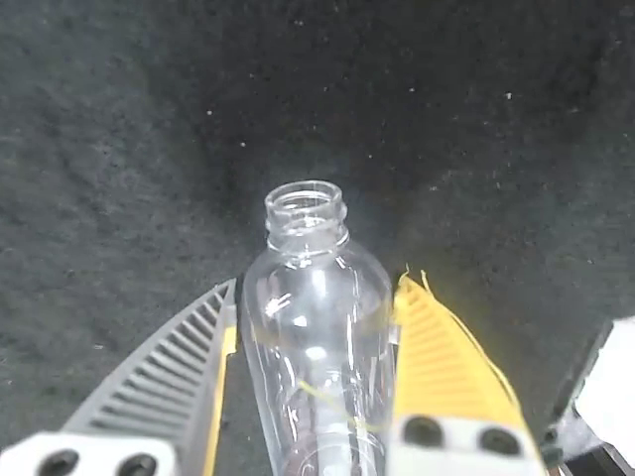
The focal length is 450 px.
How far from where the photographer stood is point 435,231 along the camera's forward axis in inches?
5.81

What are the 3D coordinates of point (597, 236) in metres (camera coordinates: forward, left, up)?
(0.155, -0.100, -0.001)

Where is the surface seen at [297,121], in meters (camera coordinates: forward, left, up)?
(0.128, 0.003, 0.031)

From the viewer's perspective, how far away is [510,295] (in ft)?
0.532

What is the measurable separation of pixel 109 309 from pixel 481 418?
117 millimetres

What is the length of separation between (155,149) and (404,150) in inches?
2.84

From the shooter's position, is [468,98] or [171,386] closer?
[171,386]

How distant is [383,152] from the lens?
0.440 ft

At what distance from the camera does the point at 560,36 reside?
12.5 centimetres

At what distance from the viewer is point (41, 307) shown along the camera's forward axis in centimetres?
14.5

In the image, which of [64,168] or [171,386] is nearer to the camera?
[171,386]

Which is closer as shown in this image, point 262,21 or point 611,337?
point 262,21

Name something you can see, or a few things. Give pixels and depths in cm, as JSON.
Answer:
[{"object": "uncapped bottle", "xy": [315, 342], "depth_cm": 11.2}]

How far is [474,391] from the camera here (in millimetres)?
89

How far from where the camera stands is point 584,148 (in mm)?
140

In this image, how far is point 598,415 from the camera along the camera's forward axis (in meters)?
0.198

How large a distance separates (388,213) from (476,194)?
0.029m

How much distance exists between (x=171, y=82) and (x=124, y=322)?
80 millimetres
